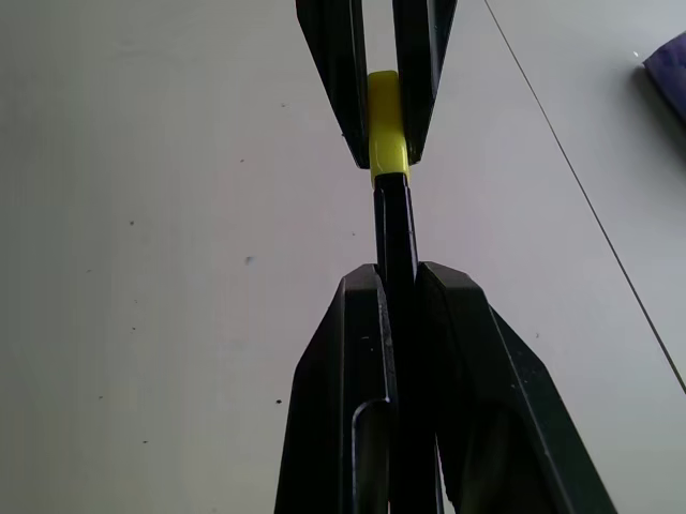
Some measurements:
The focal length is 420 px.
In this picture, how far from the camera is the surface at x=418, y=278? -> About 0.090 m from the camera.
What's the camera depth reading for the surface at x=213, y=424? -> About 0.154 m.
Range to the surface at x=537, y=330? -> I'd estimate 0.212 m.
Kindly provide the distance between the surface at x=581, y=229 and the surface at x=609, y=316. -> Roughly 0.055 m.
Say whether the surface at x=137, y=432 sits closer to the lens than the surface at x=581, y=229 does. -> Yes.
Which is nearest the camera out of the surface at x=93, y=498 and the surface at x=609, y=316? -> The surface at x=93, y=498, it seems.
